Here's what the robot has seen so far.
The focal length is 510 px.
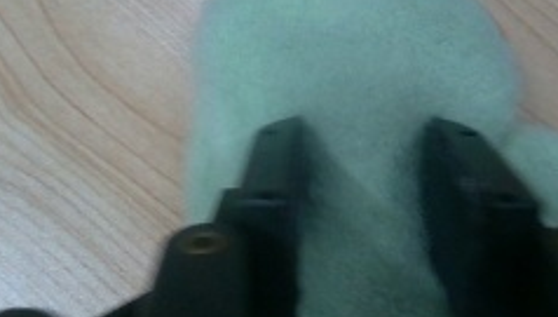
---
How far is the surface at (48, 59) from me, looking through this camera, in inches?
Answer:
roughly 5.1 inches
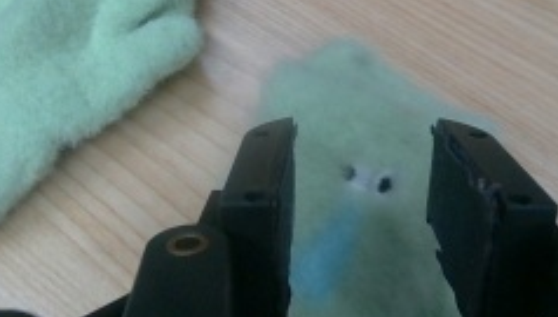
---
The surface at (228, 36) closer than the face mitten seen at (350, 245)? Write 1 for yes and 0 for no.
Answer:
0
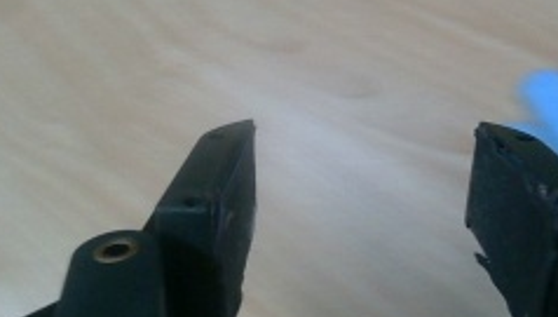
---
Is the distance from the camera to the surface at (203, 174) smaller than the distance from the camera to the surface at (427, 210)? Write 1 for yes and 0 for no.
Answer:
1
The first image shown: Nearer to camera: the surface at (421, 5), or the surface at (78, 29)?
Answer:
the surface at (421, 5)
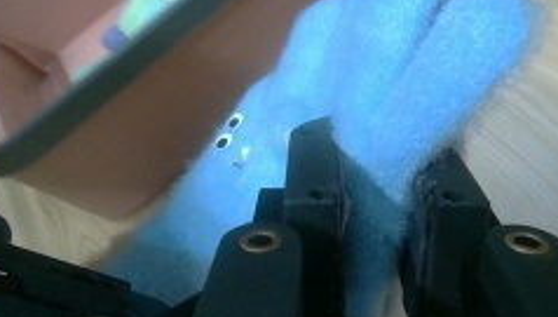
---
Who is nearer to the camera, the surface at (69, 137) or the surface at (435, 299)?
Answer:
the surface at (435, 299)
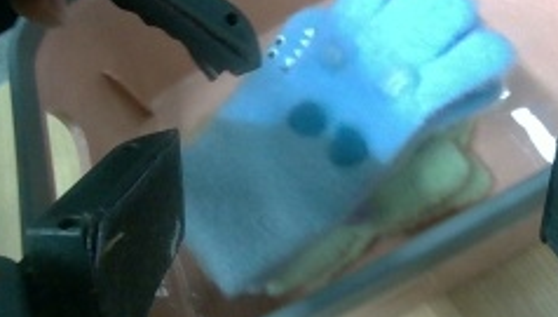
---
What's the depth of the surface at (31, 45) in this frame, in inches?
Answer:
roughly 8.9 inches
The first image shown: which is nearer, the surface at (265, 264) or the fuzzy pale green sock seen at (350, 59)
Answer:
the surface at (265, 264)
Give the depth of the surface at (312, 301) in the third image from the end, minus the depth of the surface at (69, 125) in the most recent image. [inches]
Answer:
-2.4 inches
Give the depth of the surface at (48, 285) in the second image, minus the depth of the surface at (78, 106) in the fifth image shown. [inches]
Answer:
-3.8 inches
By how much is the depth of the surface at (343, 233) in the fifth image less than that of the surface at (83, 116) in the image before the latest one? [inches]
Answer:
2.0 inches
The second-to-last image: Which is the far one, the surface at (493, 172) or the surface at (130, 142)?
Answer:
the surface at (130, 142)
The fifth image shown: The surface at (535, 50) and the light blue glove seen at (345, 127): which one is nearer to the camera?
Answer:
the light blue glove seen at (345, 127)
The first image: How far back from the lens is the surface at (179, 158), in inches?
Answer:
roughly 4.5 inches
